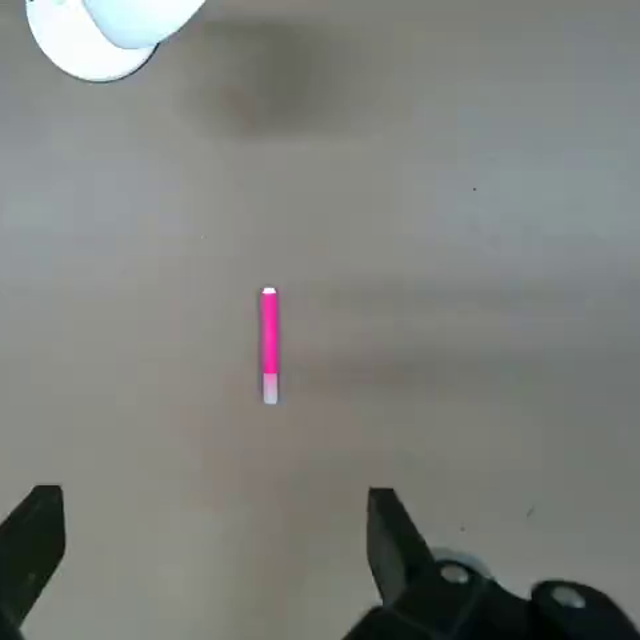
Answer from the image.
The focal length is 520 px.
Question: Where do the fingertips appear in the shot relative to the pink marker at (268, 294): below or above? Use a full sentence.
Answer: In the shot, the fingertips are below the pink marker at (268, 294).

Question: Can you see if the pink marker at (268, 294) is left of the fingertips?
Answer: No

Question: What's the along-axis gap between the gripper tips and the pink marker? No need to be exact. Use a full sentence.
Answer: Only counting the approach direction, the pink marker is forward of the fingertip plane by 0.43 meters.

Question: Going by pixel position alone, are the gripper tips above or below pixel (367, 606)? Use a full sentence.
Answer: In the photo, the gripper tips are above pixel (367, 606).

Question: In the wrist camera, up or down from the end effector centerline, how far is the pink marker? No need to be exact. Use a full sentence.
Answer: In the wrist view, the vertical jog that puts the tool tip in line with the pink marker is 0.03 meters up.

